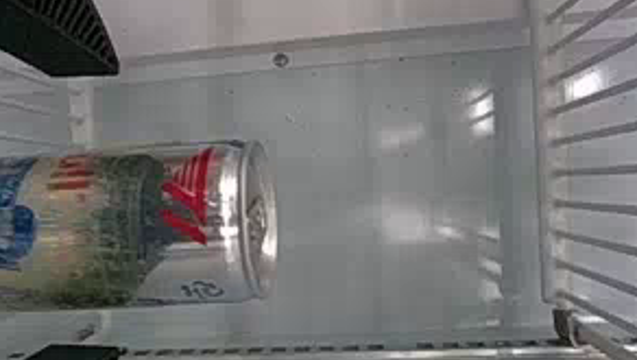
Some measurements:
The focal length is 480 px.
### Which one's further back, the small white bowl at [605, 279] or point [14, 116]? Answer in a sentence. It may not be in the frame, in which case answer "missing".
missing

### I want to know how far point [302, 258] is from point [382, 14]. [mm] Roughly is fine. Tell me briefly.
Roughly 157 millimeters.

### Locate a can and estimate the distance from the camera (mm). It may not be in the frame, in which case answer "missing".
[140, 225], 132 millimeters

